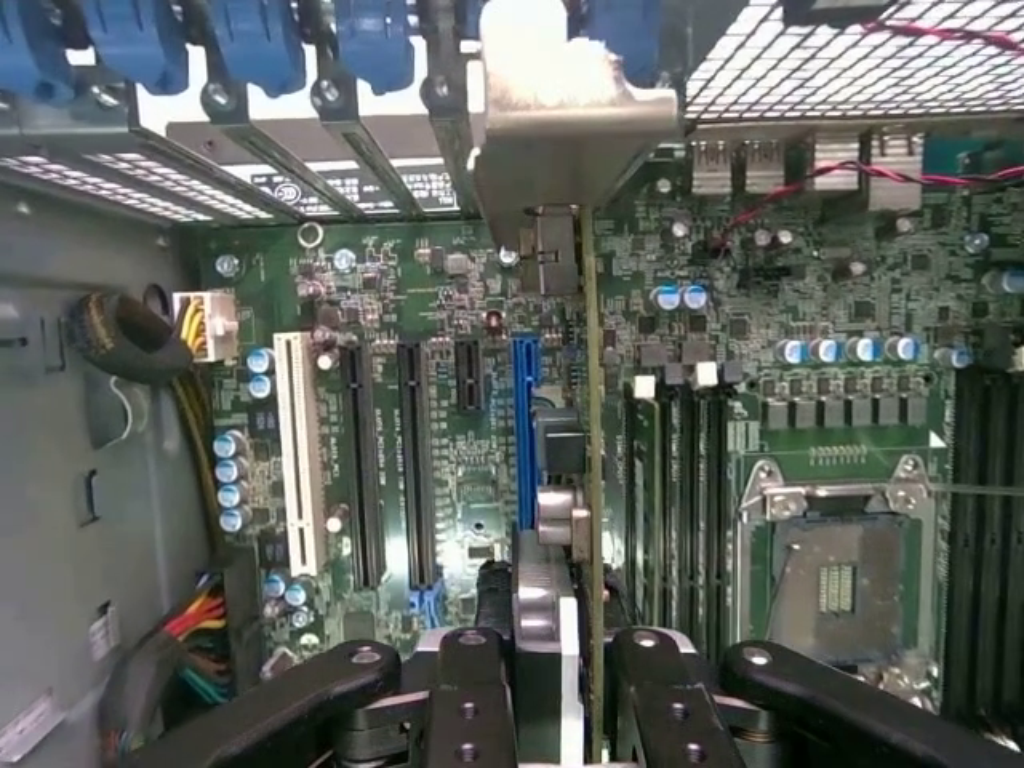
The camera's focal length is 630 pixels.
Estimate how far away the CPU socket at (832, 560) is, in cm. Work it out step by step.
Actual size ≈ 7.7 cm
Edge pixels: (735, 560), (933, 560)
Size in pixels = 933 − 735 = 198 px
Depth = focal length × actual size / size in pixels = 630 × 7.7 / 198 = 24.5 cm
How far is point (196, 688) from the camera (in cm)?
20.6
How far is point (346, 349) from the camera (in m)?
0.218
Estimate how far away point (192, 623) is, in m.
0.198
